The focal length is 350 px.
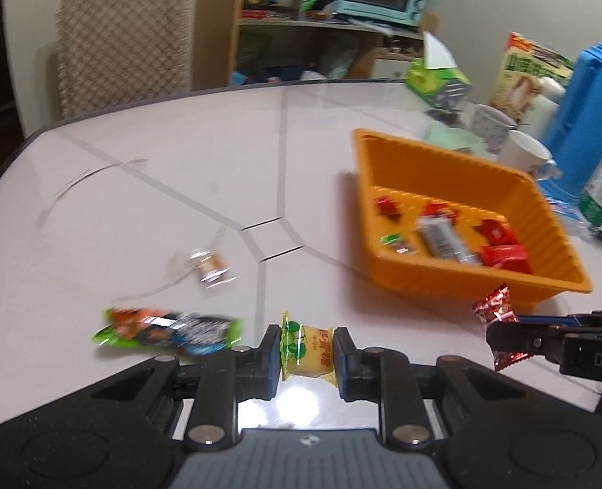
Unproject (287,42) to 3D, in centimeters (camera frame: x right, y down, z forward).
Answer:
(-6.3, -89.0, 135.9)

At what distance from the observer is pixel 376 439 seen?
0.191 feet

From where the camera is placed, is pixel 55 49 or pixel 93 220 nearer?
pixel 93 220

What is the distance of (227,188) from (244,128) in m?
0.145

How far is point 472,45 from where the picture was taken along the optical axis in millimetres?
1104

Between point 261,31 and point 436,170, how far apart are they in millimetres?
1225

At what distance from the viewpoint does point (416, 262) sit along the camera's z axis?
0.261 metres

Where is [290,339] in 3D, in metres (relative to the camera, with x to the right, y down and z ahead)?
(-0.004, 0.038, 0.138)

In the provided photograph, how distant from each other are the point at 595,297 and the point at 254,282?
1.563ft

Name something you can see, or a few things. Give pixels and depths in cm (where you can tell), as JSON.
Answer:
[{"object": "padded chair", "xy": [124, 37], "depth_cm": 83.3}, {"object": "printed carton", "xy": [531, 75], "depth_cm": 57.8}, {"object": "blue thermos", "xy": [591, 107], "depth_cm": 40.3}, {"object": "yellow snack packet", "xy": [309, 350], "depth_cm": 13.5}, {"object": "tissue box", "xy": [438, 76], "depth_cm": 66.6}, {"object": "small clear-wrapped candy", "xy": [211, 267]}]

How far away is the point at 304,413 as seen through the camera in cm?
23.3

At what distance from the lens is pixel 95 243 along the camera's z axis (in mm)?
304

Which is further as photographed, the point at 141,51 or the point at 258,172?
the point at 141,51

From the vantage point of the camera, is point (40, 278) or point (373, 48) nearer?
point (40, 278)

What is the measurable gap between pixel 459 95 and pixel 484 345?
528mm

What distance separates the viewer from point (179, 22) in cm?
89.3

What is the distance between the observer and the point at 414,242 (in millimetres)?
374

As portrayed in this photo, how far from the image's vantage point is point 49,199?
33.3cm
